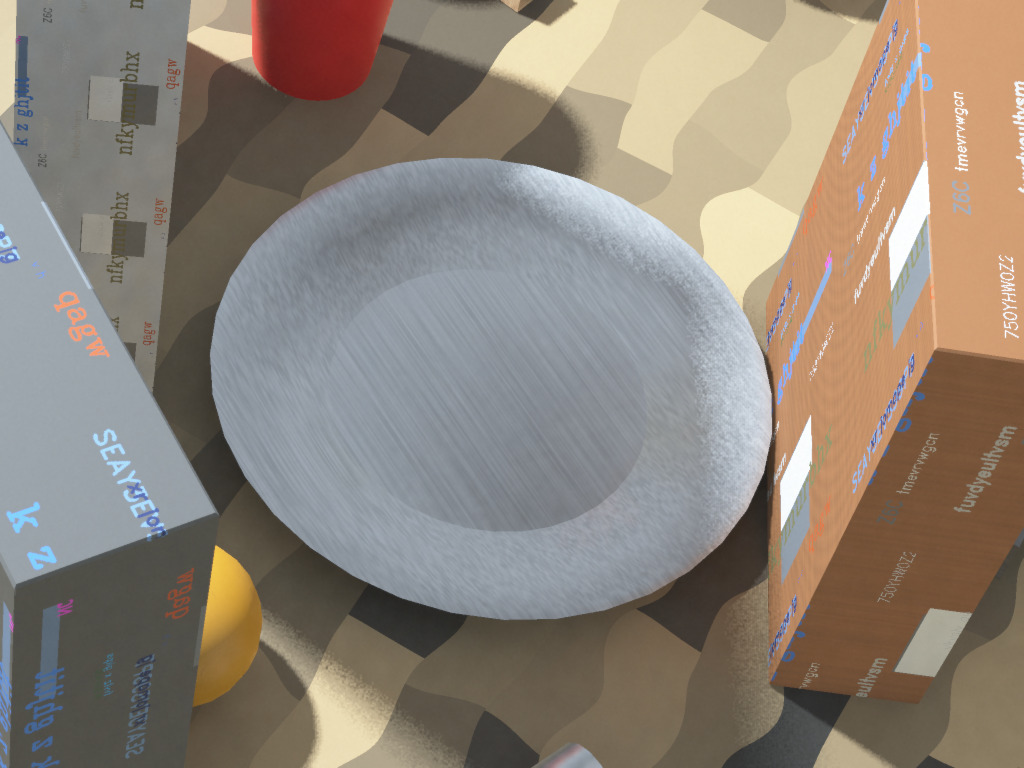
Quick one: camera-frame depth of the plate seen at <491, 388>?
1.022 meters

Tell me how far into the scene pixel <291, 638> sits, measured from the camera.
0.946 meters

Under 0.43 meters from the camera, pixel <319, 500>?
No

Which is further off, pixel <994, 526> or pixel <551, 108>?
Pixel <551, 108>

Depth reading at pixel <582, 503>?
0.997 meters

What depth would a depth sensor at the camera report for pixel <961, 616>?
0.923 meters

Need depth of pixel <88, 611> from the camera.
0.637 meters

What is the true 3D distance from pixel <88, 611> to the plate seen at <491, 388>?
0.399 meters

